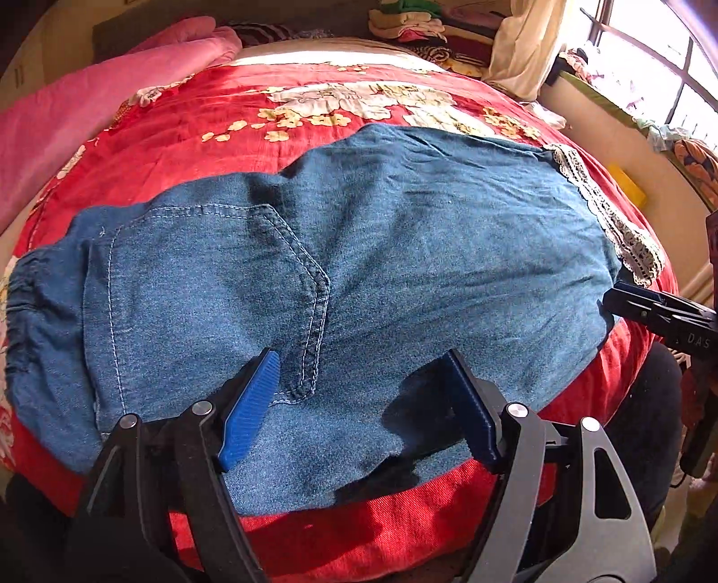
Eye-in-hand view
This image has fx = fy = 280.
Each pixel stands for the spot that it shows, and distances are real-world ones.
- Please estimate how far the spot at pixel <186, 343> lies from the spot at pixel <410, 130>.
- about 21 cm
- What's the depth of the spot at pixel <410, 130> in this frame?
- about 20 cm
- How far apart are the spot at pixel <317, 329> and the spot at pixel <541, 405> in real space, point to point?
- about 11 cm
- How much distance separates the camera from the spot at pixel <317, 329>?
- about 11 cm
- How far from the camera would you say the spot at pixel <186, 343> is?
- about 9 cm
- The spot at pixel <541, 405> — depth?
- about 10 cm
